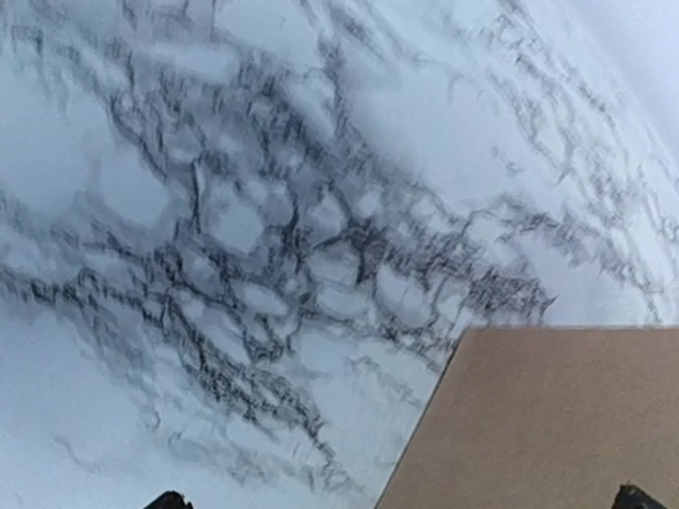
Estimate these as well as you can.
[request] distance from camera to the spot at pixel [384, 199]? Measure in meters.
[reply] approx. 0.240 m
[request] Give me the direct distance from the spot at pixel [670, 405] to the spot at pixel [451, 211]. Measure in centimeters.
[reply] approx. 15.5 cm
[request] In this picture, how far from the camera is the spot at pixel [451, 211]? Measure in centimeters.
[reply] approx. 26.6 cm
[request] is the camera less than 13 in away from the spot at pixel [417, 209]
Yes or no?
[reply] yes
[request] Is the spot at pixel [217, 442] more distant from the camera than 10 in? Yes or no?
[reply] no
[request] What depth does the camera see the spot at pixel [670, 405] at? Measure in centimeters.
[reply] approx. 14.7 cm
